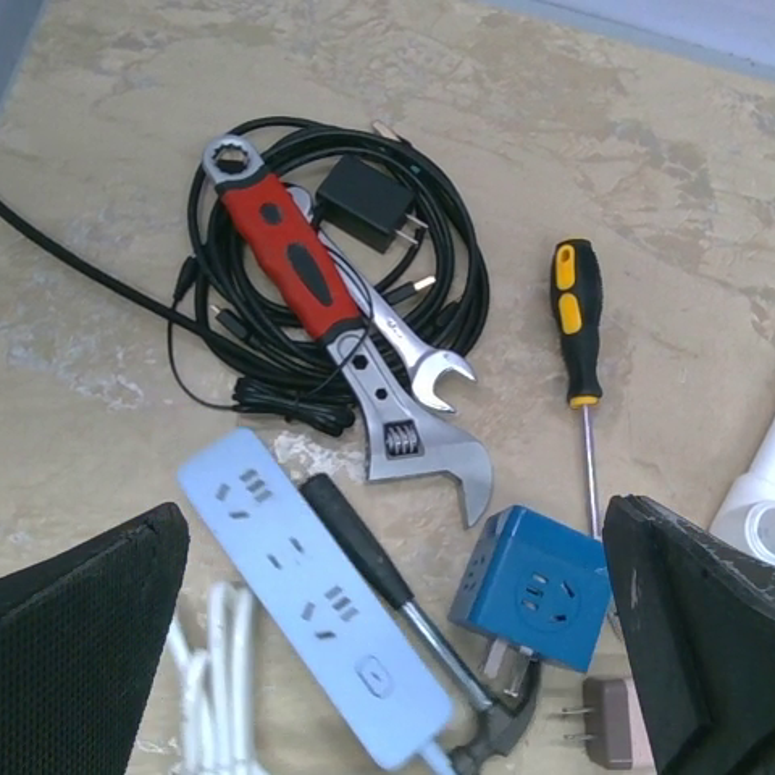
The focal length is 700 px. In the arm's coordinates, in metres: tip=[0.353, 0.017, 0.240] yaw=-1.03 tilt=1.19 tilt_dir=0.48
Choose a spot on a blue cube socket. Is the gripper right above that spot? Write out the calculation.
Blue cube socket: at (535, 585)
Going straight down, the gripper lands at: (355, 582)
Gap right in the picture ~ 0.079 m
Gap up in the picture ~ -0.002 m
Picture right, in the arm's axes = (cos(yaw), sin(yaw)) = (cos(-1.03), sin(-1.03)) = (0.515, -0.857)
Picture up, in the arm's axes = (-sin(yaw), cos(yaw)) = (0.857, 0.515)
Move = gap right * picture right + gap up * picture up = 0.079 * (0.515, -0.857) + (-0.002) * (0.857, 0.515) = (0.039, -0.069) m
Goal = tip + move = (0.353, 0.017) + (0.039, -0.069) = (0.392, -0.052) m
Length of the move = sqrt(0.039**2 + (-0.069)**2) = 0.079 m
Lined up (within 0.02 m)? 0.079 >= 0.02, so no
